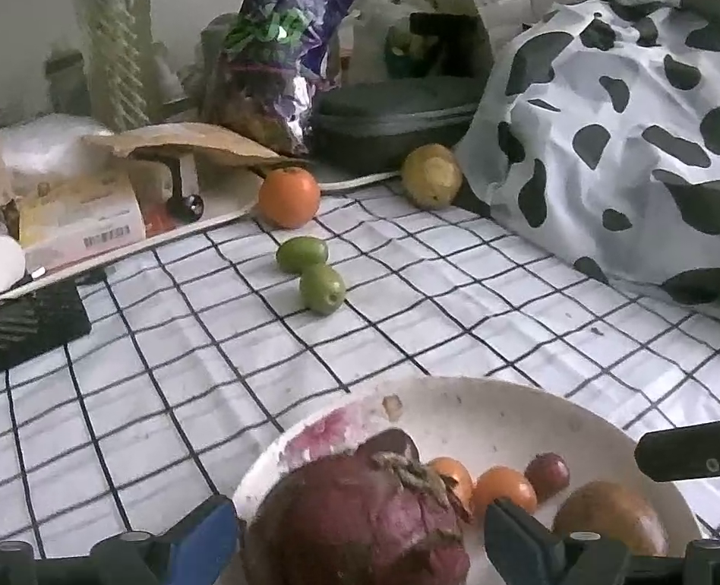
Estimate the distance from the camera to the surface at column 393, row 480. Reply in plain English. The picture puts the surface at column 393, row 480 at a depth of 17.0 centimeters.
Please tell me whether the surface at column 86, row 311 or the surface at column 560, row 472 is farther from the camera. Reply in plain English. When the surface at column 86, row 311 and the surface at column 560, row 472 are compared by camera distance, the farther is the surface at column 86, row 311.
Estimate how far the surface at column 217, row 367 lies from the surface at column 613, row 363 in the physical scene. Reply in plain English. The vector from the surface at column 613, row 363 to the surface at column 217, row 367 has a length of 24.7 centimeters.
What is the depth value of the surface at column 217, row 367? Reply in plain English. The camera sees the surface at column 217, row 367 at a depth of 33.3 centimeters.
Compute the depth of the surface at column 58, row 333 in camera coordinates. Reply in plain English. In this image, the depth of the surface at column 58, row 333 is roughly 35.6 centimeters.
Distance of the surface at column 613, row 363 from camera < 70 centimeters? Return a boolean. true
